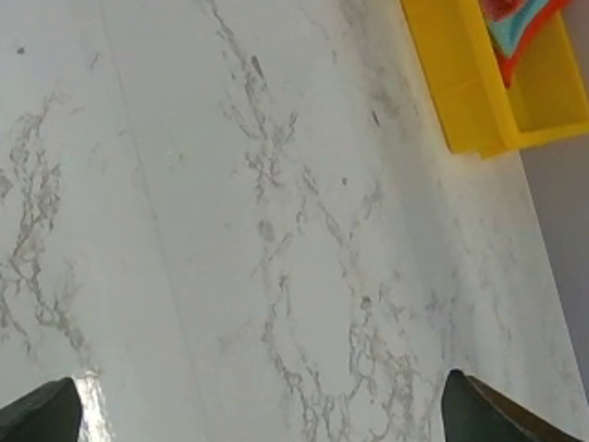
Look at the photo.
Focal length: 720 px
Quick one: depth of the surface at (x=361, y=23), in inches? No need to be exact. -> 23
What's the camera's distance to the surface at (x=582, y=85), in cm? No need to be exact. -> 79
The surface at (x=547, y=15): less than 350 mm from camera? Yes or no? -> no
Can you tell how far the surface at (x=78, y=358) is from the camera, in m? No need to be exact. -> 0.29
